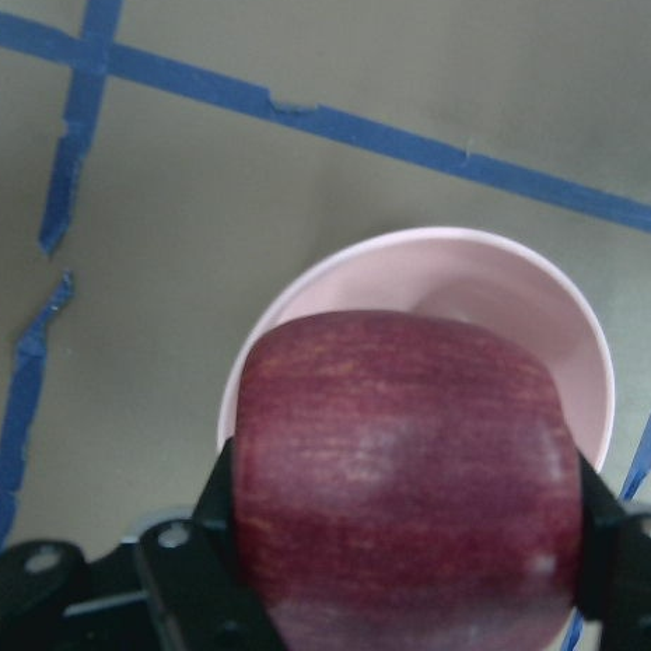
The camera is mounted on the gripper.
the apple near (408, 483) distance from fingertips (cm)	4.0
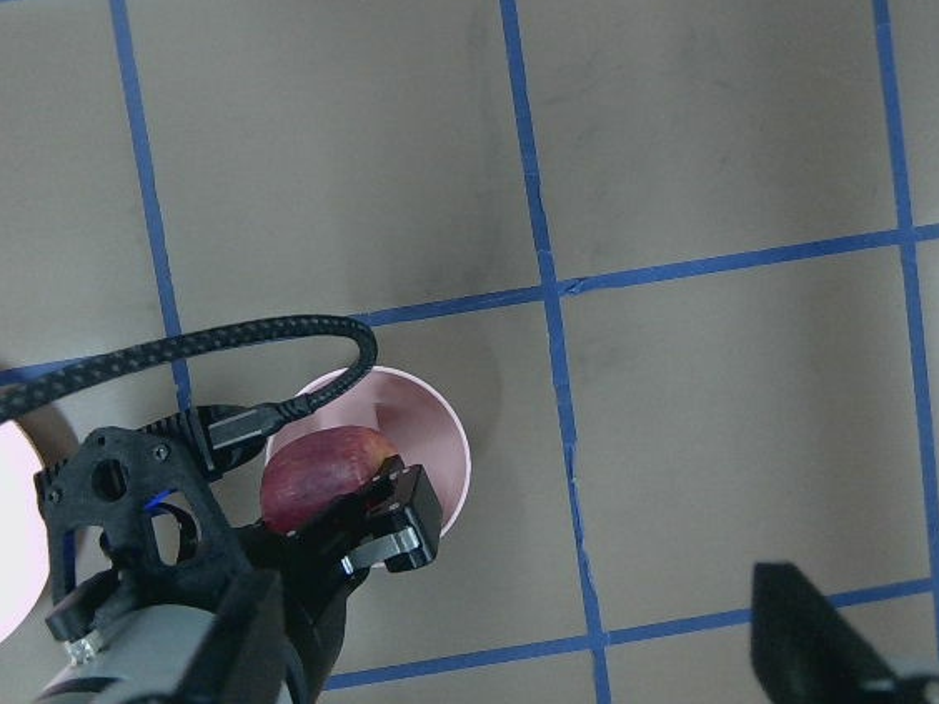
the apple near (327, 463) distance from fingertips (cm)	22.8
